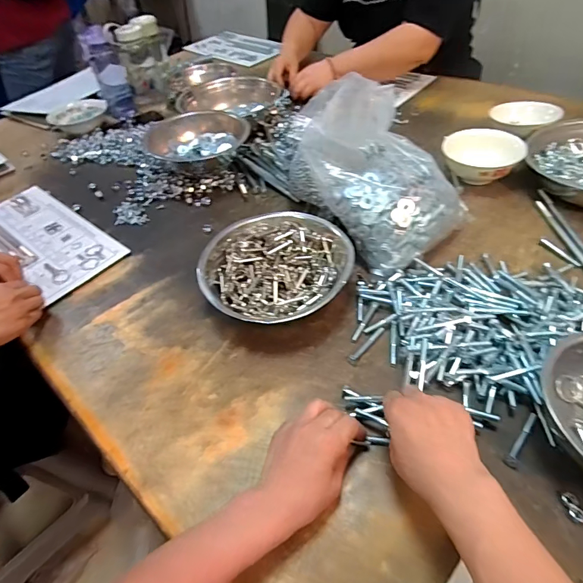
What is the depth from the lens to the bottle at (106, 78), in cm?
106.6
